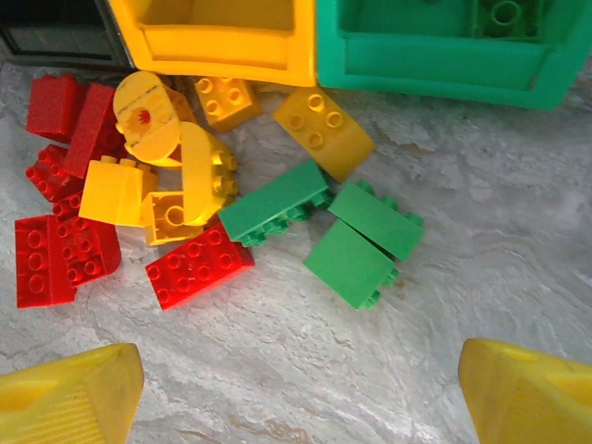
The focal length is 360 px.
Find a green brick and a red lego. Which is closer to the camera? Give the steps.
Green brick: pixel (289, 199), depth: about 20.0 cm
Red lego: pixel (204, 263), depth: about 22.4 cm
Compare the depths: 20.0 < 22.4
Closer to the camera: green brick
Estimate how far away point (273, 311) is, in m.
0.230
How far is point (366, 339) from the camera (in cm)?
21.4
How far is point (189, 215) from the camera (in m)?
0.215
